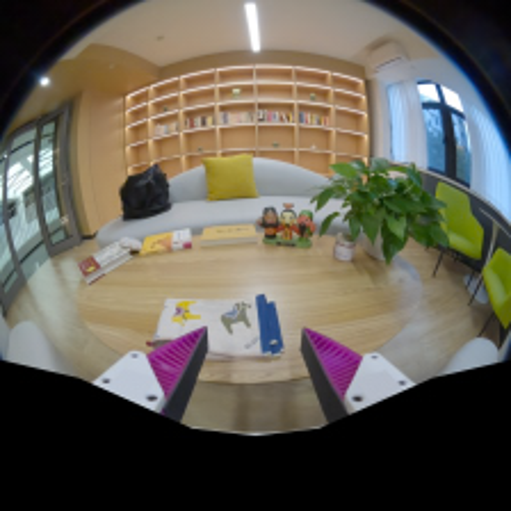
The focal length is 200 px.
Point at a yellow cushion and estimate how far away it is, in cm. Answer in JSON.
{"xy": [229, 176], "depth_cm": 147.6}
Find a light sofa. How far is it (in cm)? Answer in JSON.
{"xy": [217, 206], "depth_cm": 134.8}
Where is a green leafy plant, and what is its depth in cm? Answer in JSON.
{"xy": [377, 206], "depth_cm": 46.0}
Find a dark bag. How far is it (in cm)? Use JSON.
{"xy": [147, 192], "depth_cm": 114.8}
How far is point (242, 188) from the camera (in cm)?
151.4
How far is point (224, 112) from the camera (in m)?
2.43
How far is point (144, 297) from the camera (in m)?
0.46
